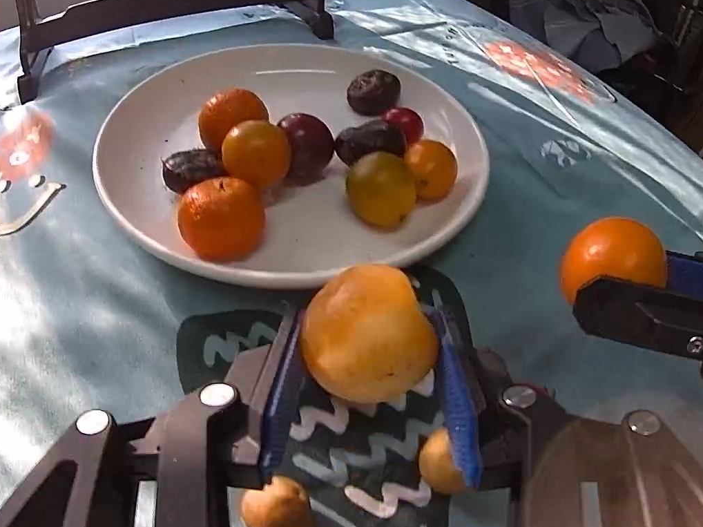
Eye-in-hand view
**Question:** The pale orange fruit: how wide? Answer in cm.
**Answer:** 3.3

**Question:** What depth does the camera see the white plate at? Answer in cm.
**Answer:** 21.2

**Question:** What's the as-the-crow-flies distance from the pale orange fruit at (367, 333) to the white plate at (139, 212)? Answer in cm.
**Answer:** 17.0

